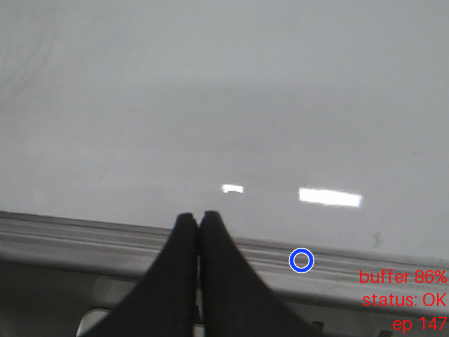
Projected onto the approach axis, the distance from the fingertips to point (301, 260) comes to 30 millimeters.
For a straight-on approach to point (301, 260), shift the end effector 40 millimeters to the right and 31 millimeters down.
